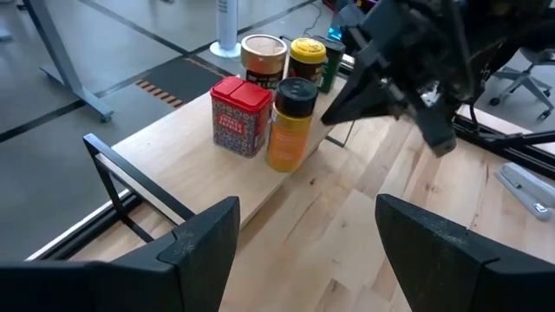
Question for the scene: gripper goes 40 cm ahead in its facing direction — is the amber jar at [291, 126] still beyond it?
Answer: no
does the gripper's pointing line pass within 3.4 cm of the red tin at [238, 116]
Answer: no
Is the tan cylinder at [263, 56] less than 66 cm from the gripper's fingertips?
Answer: yes
I need the offset from my fingertips to the yellow jar at [307, 59] along my own left/right, up/down and forward/back axes. (in centimetres)
Answer: About 2.6 cm right, 5.2 cm up and 29.2 cm forward.
is it lined up with the amber jar at [291, 126] within 2.7 cm or not
Answer: yes
how far do I still have to push forward to be even with the red tin at [238, 116]
(in centimetres)
Answer: Close to 22.5 cm.
